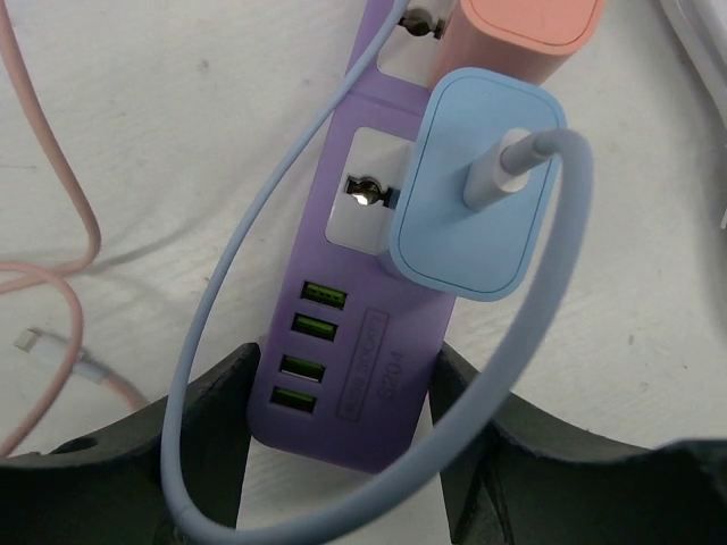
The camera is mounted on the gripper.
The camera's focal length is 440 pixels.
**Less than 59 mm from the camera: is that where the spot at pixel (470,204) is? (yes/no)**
no

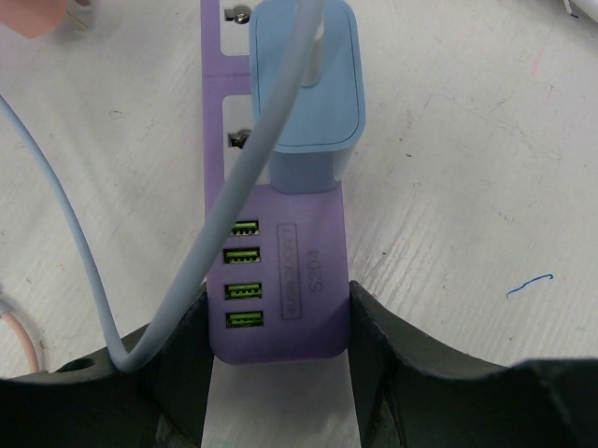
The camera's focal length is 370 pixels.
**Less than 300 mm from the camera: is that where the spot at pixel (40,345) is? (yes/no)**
yes

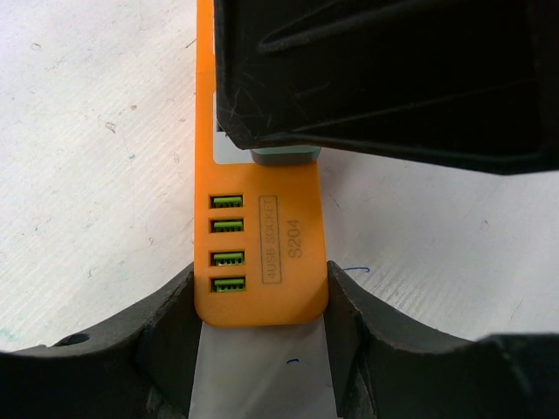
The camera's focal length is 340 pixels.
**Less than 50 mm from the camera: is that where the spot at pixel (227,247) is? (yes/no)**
no

